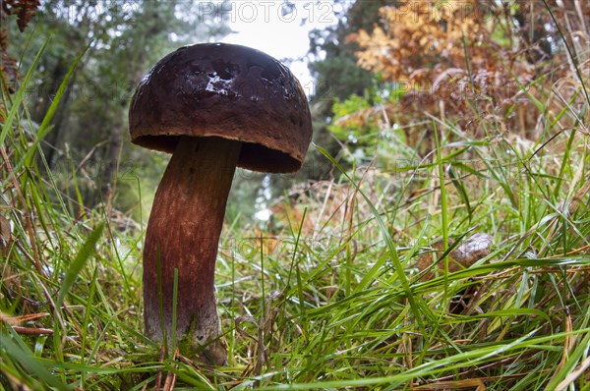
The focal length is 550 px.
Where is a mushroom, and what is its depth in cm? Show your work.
Position in the image: (200, 170)
Endpoints: (170, 341), (235, 46)
Apparent span = sqrt((235 - 170)^2 + (341 - 46)^2) = 302 px
Actual span: about 13.7 cm
Distance = focal length * actual span / apparent span = 550 * 13.7 / 302 = 25.0 cm
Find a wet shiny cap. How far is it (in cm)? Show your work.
Position in the image: (225, 104)
Endpoints: (139, 88), (310, 122)
Apparent span = sqrt((310 - 139)^2 + (122 - 88)^2) = 174 px
Actual span: about 7.6 cm
Distance = focal length * actual span / apparent span = 550 * 7.6 / 174 = 24.0 cm
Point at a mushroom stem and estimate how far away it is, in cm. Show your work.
Position in the image: (189, 245)
Endpoints: (185, 353), (199, 139)
Apparent span = sqrt((199 - 185)^2 + (353 - 139)^2) = 214 px
Actual span: about 10.1 cm
Distance = focal length * actual span / apparent span = 550 * 10.1 / 214 = 26.0 cm
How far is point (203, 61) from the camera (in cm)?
24.1
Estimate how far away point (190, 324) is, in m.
0.254
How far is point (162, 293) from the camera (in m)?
0.256
